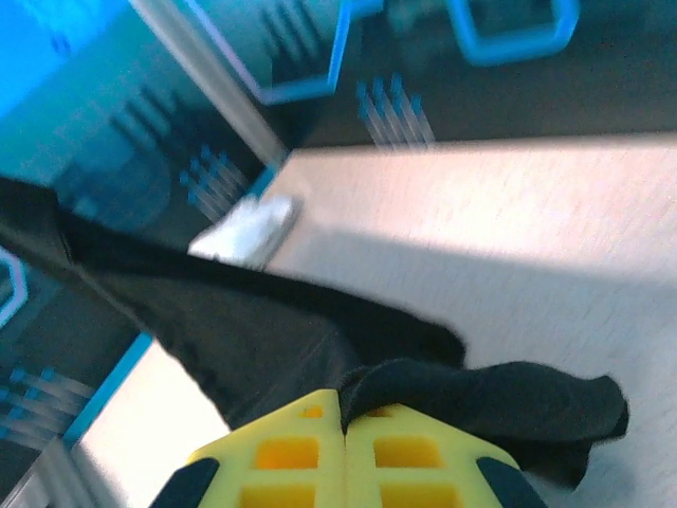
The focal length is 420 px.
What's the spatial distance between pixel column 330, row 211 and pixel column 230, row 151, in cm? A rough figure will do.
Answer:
33 centimeters
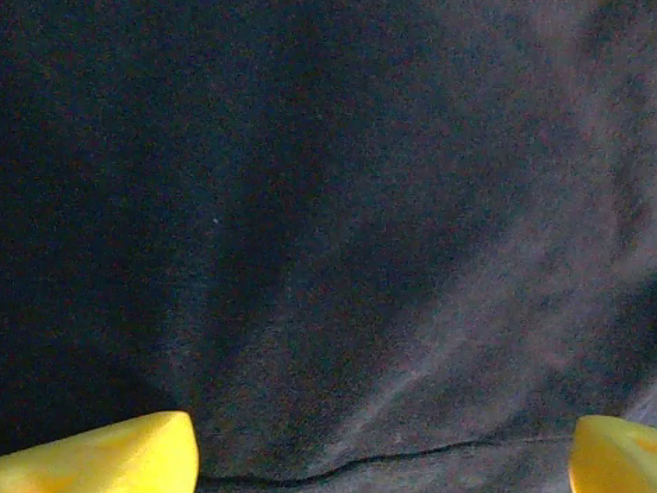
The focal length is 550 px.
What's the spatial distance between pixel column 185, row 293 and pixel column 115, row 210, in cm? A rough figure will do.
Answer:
2 centimeters
